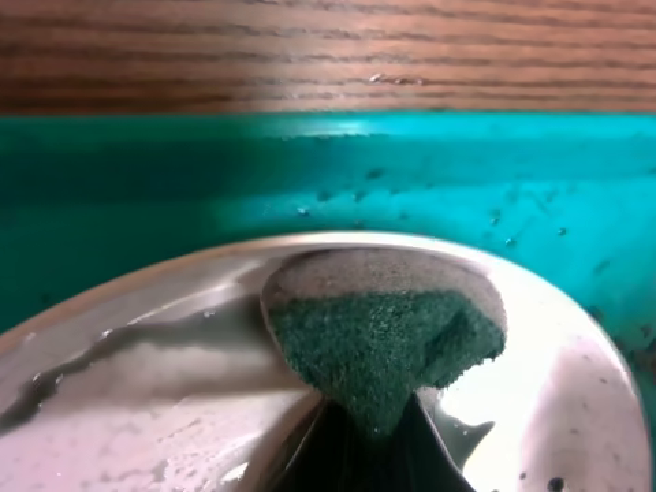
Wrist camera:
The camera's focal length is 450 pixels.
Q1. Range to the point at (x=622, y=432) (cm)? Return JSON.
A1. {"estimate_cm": 12.4}

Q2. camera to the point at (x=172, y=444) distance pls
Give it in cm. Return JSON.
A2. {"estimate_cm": 10.0}

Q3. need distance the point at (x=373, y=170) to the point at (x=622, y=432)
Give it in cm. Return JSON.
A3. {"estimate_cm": 11.0}

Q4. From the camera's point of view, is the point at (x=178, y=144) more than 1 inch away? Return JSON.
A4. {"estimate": true}

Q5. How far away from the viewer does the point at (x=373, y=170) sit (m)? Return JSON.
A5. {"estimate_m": 0.096}

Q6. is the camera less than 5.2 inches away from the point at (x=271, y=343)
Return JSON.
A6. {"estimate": true}

